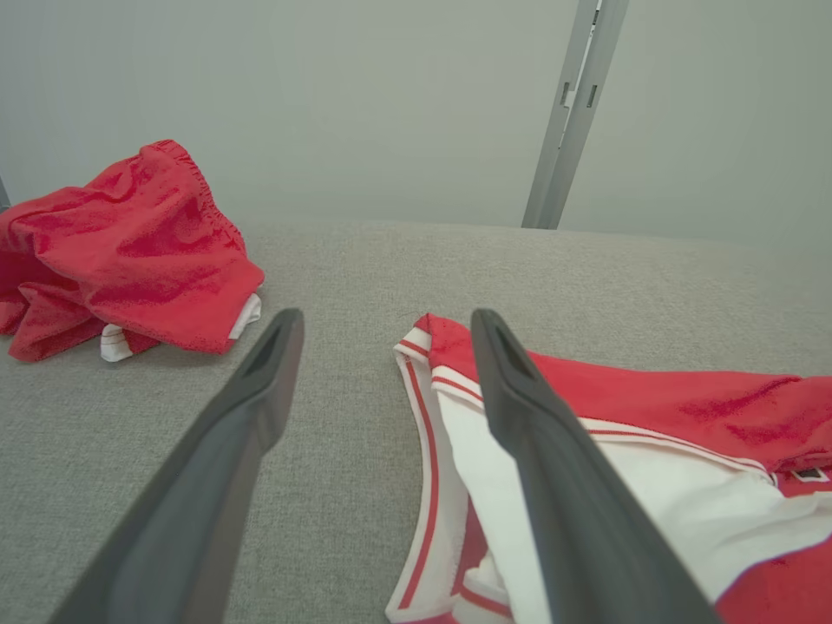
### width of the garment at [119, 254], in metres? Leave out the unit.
0.114

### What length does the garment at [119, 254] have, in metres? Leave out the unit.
0.181

